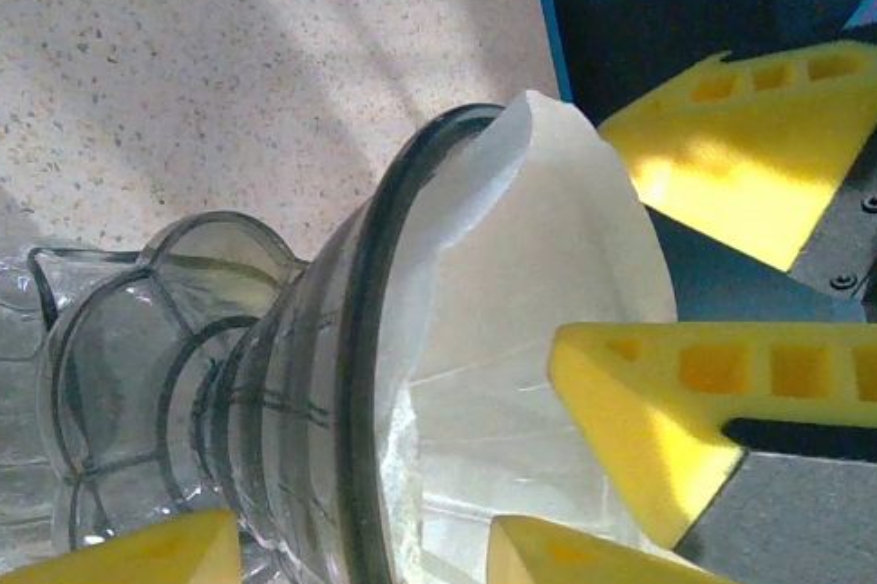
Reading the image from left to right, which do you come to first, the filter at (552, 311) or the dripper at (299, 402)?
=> the dripper
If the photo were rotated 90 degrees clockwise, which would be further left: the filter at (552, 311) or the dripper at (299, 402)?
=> the dripper
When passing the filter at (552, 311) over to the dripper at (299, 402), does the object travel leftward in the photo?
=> yes
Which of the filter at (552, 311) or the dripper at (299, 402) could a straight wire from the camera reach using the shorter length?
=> the dripper
